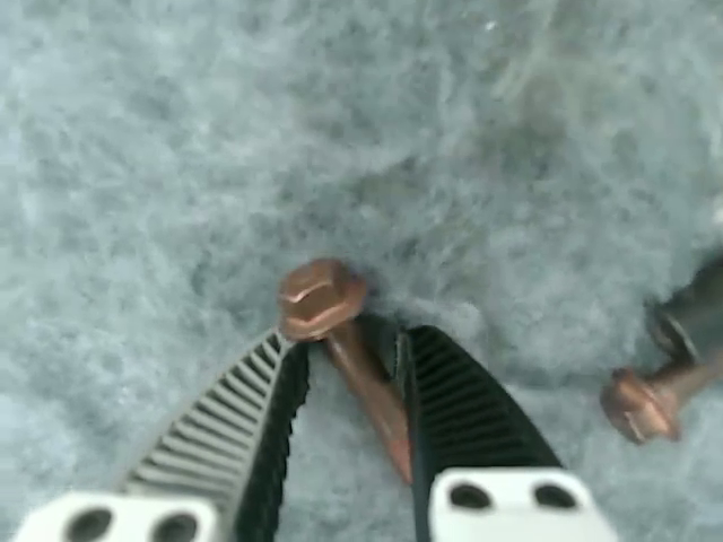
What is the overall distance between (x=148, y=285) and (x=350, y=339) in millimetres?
45

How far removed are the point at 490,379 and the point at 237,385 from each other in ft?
0.17

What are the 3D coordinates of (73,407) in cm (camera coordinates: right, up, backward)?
(-6.6, -3.0, -11.7)

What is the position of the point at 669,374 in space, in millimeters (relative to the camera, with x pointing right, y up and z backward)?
(74, -24, -122)

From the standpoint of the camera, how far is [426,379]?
0.10m

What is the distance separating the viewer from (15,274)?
4.16 inches

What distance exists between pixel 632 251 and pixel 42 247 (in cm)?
12.6

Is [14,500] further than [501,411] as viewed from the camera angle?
Yes

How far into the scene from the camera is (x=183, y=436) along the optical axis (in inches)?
3.51

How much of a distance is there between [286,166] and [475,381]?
0.188 ft

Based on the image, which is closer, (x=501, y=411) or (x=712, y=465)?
(x=501, y=411)

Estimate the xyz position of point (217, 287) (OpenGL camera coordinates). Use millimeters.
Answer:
(-31, -3, -110)

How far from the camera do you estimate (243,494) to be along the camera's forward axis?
78 mm

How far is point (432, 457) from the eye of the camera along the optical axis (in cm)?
8.5

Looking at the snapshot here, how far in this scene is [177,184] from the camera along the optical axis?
102 mm

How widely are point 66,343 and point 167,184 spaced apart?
0.143 ft

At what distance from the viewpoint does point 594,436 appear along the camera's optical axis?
0.431ft

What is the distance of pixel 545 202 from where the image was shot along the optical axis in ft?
0.36

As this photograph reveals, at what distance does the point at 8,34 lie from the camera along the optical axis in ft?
0.29

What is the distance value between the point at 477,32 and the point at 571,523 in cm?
8.5
